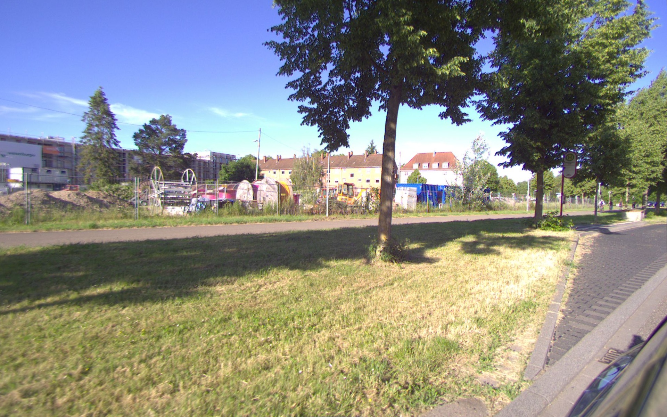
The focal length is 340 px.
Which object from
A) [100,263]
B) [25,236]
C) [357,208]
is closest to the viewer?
[100,263]

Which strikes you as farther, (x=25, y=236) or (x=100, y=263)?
(x=25, y=236)

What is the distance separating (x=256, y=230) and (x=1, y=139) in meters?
96.9

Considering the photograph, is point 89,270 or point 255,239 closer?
point 89,270

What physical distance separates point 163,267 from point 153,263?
1.98ft

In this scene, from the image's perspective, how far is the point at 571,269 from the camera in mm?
6823

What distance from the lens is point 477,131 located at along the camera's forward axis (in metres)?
34.5

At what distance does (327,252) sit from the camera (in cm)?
869

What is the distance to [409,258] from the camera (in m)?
8.20

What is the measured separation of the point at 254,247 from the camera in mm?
9001

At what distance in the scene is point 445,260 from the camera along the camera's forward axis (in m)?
7.91

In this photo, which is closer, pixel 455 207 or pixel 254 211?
pixel 254 211

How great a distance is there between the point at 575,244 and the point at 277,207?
13.7 metres

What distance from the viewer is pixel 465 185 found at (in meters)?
32.5

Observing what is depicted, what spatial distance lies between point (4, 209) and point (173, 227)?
20.5ft

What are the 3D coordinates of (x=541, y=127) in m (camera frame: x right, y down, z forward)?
(8.37, -2.91, 13.56)

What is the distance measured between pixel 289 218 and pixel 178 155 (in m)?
60.2

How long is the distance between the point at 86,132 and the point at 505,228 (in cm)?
6993

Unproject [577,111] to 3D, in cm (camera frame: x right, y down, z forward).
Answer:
(919, -333, 1277)

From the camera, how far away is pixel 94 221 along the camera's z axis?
12588 millimetres

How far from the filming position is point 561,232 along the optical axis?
12665 mm

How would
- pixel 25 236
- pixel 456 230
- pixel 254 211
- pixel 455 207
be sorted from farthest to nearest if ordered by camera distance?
pixel 455 207 → pixel 254 211 → pixel 456 230 → pixel 25 236

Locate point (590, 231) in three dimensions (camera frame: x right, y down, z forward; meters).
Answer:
(10.68, 1.05, 14.07)
